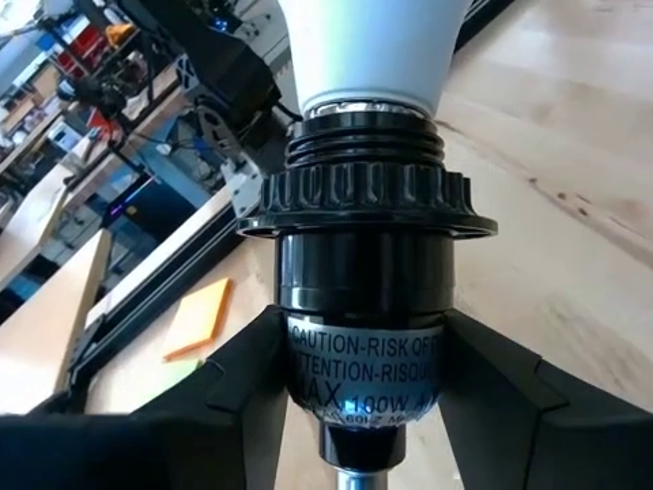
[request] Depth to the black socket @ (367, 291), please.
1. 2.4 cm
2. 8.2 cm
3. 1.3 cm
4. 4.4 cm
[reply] 2
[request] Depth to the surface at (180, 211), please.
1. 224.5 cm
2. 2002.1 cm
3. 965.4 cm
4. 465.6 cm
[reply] 1
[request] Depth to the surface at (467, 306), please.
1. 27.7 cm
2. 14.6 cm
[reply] 1
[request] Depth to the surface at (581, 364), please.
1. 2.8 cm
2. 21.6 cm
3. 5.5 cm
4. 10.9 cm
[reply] 2
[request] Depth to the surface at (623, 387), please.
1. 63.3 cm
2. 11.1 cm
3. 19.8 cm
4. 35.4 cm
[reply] 3
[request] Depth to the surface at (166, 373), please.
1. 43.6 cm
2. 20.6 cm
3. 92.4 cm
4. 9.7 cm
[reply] 1
